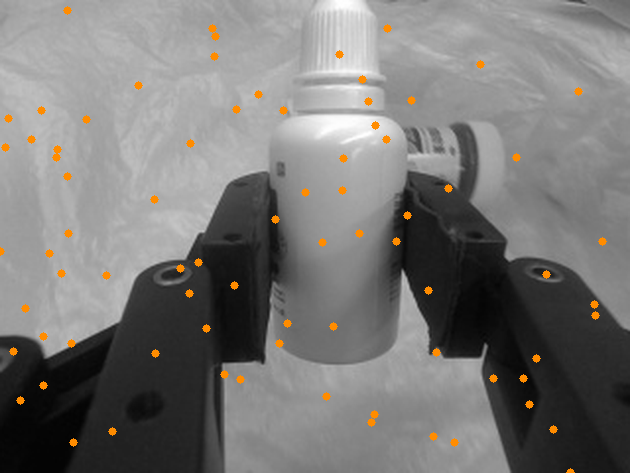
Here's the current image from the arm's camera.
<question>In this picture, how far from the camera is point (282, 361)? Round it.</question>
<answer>15 centimeters from the camera.</answer>
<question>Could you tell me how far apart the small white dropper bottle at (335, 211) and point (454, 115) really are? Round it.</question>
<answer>18 centimeters or so.</answer>
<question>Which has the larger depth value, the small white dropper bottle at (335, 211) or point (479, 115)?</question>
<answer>Point (479, 115) is further away.</answer>
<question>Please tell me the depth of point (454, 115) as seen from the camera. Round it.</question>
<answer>Roughly 24 centimeters from the viewpoint.</answer>
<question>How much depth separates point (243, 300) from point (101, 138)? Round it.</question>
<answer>13 centimeters more distance.</answer>
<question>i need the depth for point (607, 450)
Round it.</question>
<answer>I'd estimate 4 centimeters.</answer>
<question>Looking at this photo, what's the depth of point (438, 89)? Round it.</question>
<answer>Close to 26 centimeters.</answer>
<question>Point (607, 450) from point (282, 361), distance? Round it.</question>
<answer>About 12 centimeters, straight-line.</answer>
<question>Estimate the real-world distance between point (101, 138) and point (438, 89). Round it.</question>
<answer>About 19 centimeters, straight-line.</answer>
